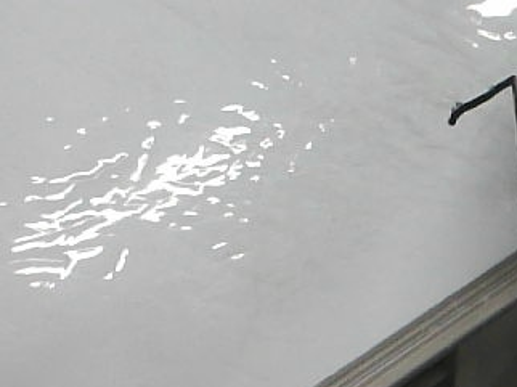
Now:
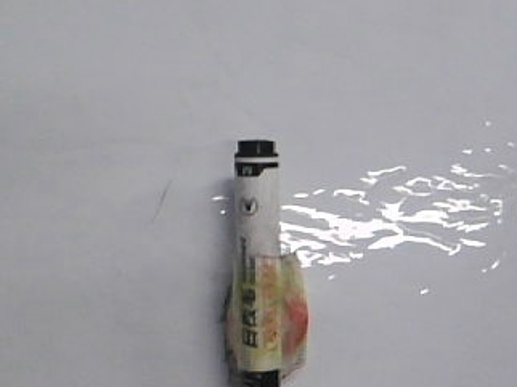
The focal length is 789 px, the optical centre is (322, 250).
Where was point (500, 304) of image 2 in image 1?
[138, 302]
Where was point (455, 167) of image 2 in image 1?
[31, 176]
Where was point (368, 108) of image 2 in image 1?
out of view
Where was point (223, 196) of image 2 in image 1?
out of view
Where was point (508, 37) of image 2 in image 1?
[38, 17]
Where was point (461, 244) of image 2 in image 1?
[71, 256]
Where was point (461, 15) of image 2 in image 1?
out of view
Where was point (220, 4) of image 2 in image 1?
out of view
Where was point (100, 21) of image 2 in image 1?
out of view
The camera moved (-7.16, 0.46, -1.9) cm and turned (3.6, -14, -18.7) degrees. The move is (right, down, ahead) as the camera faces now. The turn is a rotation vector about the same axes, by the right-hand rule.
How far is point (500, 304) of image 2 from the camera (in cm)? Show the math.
Match in image 1: (138, 302)
Lens distortion: small
With the camera's turn undone = (138, 302) rotated by (-3.6, 14, 18.7) degrees = (316, 320)
Disparity in x = 316 - 500 = -184 px
Pixels from centre = 316 - 322 = -6 px
Depth = (focal length × move right - pixels from centre × move ahead) / disparity = (789 × (-7.16) - (-6) × (-1.9)) / (-184) = (-5649.24 - 11.4) / (-184) = -5660.64 / (-184) = 30.8 cm
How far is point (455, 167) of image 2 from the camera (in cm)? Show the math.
Match in image 1: (31, 176)
Lens distortion: small
With the camera's turn undone = (31, 176) rotated by (-3.6, 14, 18.7) degrees = (262, 174)
Disparity in x = 262 - 455 = -193 px
Pixels from centre = 262 - 322 = -60 px
Depth = (focal length × move right - pixels from centre × move ahead) / disparity = (789 × (-7.16) - (-60) × (-1.9)) / (-193) = (-5649.24 - 114) / (-193) = -5763.24 / (-193) = 29.9 cm
